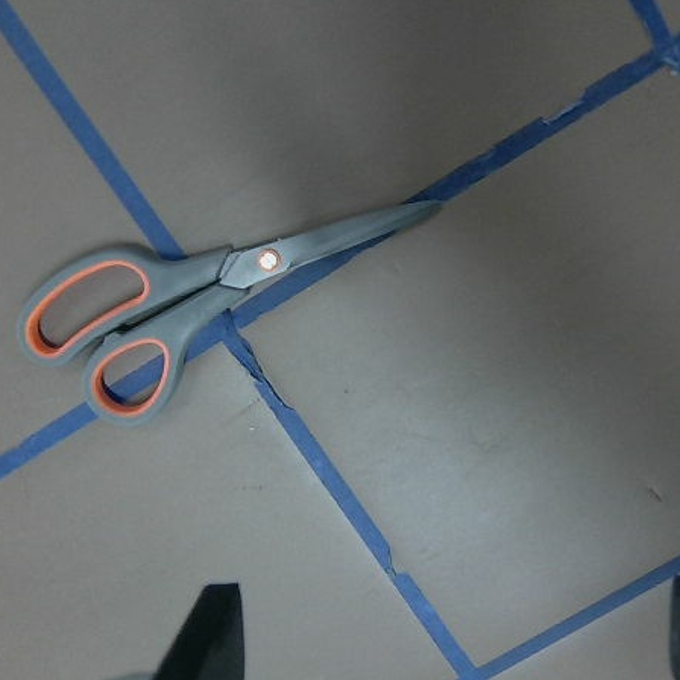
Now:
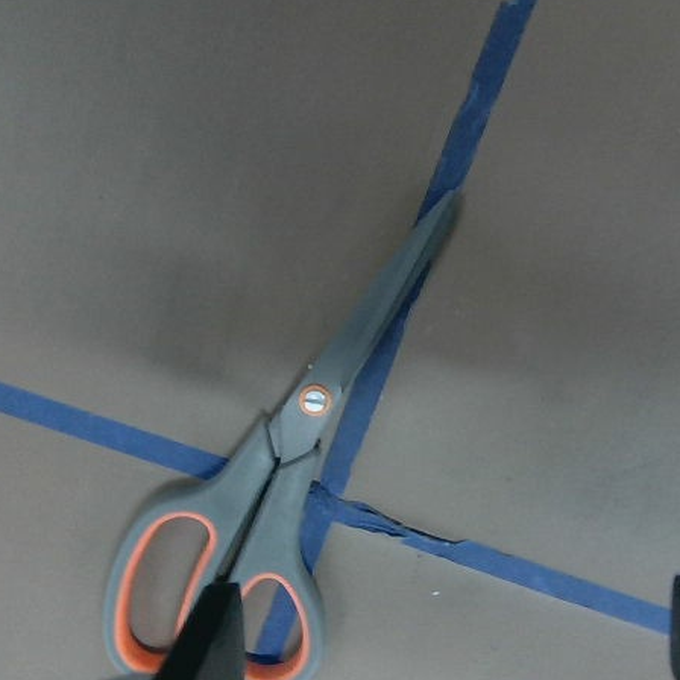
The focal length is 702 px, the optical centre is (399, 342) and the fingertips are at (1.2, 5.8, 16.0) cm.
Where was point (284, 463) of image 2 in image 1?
[221, 284]
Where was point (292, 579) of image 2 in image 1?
[173, 356]
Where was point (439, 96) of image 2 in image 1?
[468, 142]
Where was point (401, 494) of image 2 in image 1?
[276, 355]
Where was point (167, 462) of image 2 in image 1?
[147, 231]
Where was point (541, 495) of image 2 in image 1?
[357, 413]
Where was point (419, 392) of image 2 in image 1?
[332, 301]
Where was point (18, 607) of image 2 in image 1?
out of view
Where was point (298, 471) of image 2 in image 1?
[226, 294]
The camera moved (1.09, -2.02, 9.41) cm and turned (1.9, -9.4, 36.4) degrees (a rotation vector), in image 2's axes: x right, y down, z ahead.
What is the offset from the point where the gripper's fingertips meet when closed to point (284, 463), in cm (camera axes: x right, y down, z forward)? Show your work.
Match in image 1: (221, 284)
Lens distortion: small
Without the rotation = (221, 284) rotated by (-1.9, 9.4, -36.4) degrees = (340, 386)
Parallax in y = 386 - 463 = -77 px
Pixels from centre = 386 - 342 = 44 px
Depth = (focal length * move down - pixels from centre * move ahead) / parallax = (702 * (-2.02) - 44 * 9.41) / (-77) = (-1418.04 - 414.04) / (-77) = -1832.08 / (-77) = 23.8 cm
Right of the camera = (x - centre x) * depth / focal length = (284 - 399) * 23.8 / 702 = -3.9 cm
Down from the camera = (y - centre y) * depth / focal length = (463 - 342) * 23.8 / 702 = 4.1 cm
From the fingertips = (right, down, depth) - fingertips = (-3.9, 4.1, 23.8) - (1.2, 5.8, 16.0) = (-5.1, -1.7, 7.8) cm
Between the fingers? no
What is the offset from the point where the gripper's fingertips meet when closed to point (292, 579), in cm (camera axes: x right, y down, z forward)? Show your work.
Match in image 1: (173, 356)
Lens distortion: small
Without the rotation = (173, 356) rotated by (-1.9, 9.4, -36.4) degrees = (344, 470)
Parallax in y = 470 - 579 = -109 px
Pixels from centre = 470 - 342 = 128 px
Depth = (focal length * move down - pixels from centre * move ahead) / parallax = (702 * (-2.02) - 128 * 9.41) / (-109) = (-1418.04 - 1204.48) / (-109) = -2622.52 / (-109) = 24.1 cm
Right of the camera = (x - centre x) * depth / focal length = (292 - 399) * 24.1 / 702 = -3.7 cm
Down from the camera = (y - centre y) * depth / focal length = (579 - 342) * 24.1 / 702 = 8.1 cm
From the fingertips = (right, down, depth) - fingertips = (-3.7, 8.1, 24.1) - (1.2, 5.8, 16.0) = (-4.9, 2.3, 8.1) cm
Between the fingers? no
